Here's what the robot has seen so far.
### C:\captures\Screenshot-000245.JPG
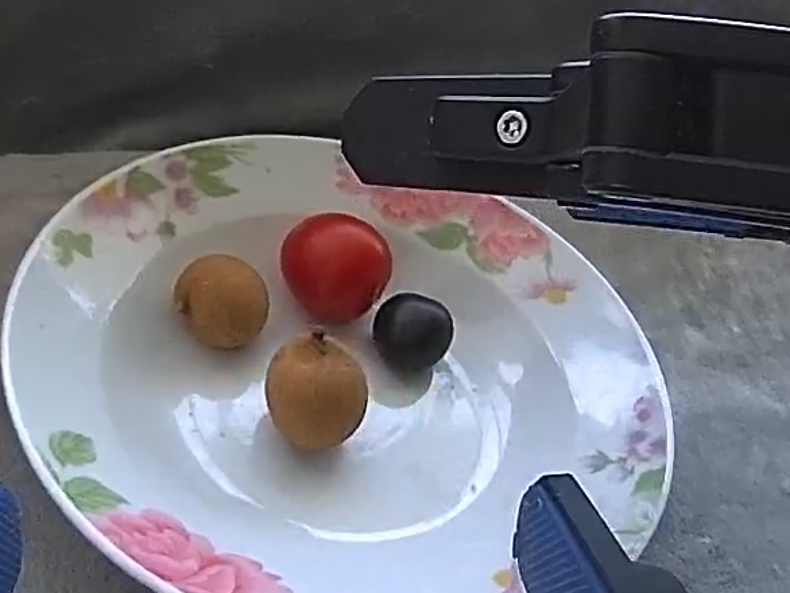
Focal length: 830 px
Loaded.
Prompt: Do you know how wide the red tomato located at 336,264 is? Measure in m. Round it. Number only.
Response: 0.03

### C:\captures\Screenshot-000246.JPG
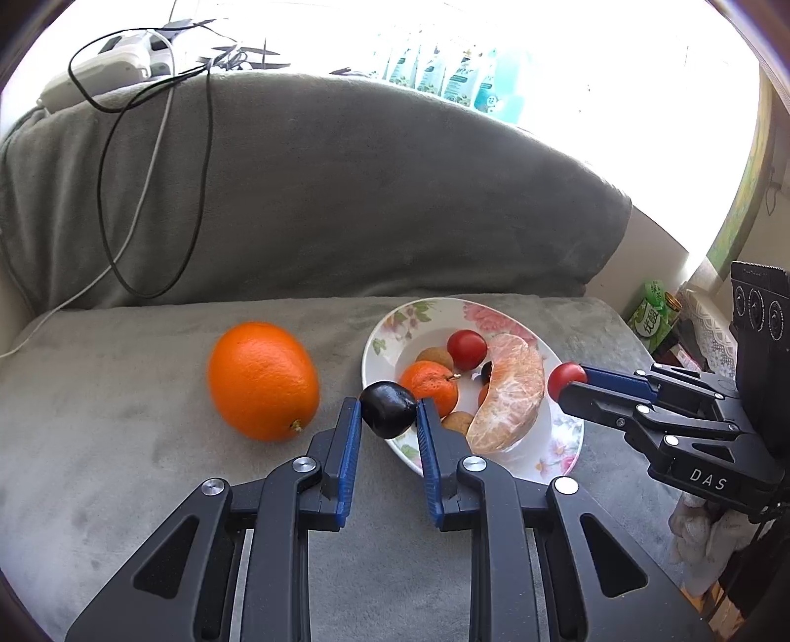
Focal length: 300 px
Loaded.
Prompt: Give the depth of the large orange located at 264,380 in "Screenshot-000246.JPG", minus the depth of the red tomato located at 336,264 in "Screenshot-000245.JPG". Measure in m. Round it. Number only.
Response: -0.10

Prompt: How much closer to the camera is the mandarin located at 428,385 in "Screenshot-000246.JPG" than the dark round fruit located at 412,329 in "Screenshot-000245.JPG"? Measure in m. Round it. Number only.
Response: 0.05

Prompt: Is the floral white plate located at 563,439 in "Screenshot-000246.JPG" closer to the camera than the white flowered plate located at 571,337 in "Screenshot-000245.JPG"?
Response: yes

